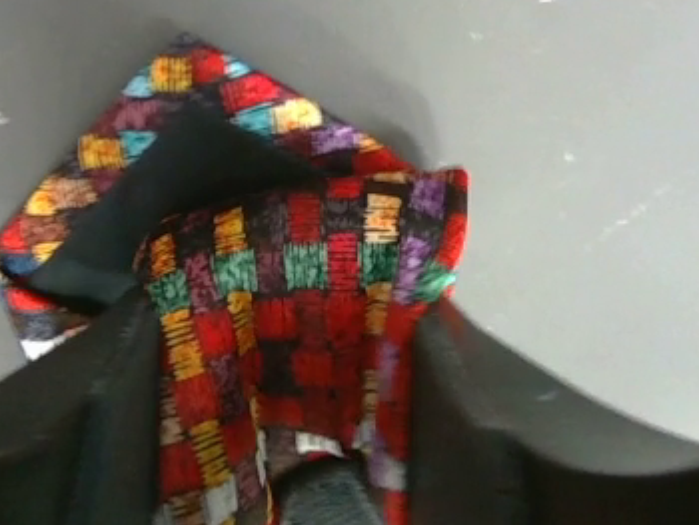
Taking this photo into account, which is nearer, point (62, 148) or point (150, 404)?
point (150, 404)

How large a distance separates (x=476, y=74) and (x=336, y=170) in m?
0.029

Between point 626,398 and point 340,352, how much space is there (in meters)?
0.119

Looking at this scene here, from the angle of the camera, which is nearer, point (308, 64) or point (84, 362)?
point (84, 362)

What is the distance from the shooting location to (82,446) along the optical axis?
2.59 inches

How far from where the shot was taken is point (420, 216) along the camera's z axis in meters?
0.126

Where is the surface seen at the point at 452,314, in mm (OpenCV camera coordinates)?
(15, 7, 118)

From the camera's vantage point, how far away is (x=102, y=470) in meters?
0.076

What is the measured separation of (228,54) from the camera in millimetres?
119

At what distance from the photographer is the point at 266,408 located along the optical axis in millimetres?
135

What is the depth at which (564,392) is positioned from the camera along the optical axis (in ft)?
0.293

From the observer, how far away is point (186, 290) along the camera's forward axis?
126mm

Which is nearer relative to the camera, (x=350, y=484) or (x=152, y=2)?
(x=152, y=2)

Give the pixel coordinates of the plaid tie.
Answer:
(276, 278)

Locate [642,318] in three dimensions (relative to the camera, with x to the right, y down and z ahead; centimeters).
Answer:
(7.0, 1.3, 19.6)

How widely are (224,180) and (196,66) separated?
0.073 feet

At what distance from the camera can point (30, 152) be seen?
0.122m

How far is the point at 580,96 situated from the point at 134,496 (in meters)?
0.103
